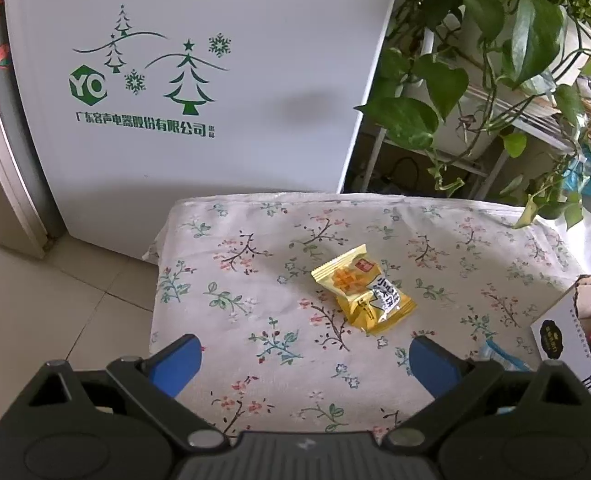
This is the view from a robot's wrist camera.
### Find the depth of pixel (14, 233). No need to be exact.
Estimated at 53 centimeters.

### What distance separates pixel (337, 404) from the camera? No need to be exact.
Roughly 23 centimeters.

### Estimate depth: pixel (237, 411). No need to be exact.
About 22 centimeters from the camera.

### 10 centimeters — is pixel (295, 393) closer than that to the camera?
no

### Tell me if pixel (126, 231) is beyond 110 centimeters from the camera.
no

